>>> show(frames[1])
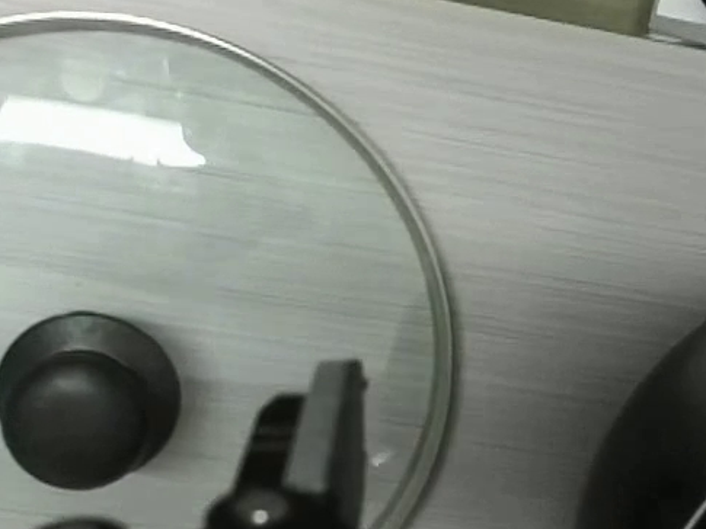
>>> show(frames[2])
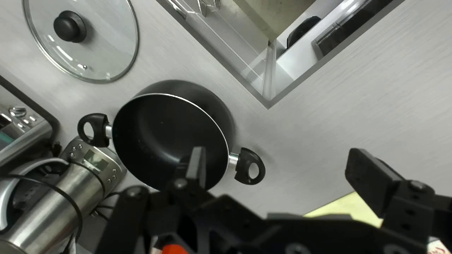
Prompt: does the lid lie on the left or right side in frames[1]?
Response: left

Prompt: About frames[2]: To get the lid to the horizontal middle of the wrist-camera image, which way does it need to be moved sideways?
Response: right

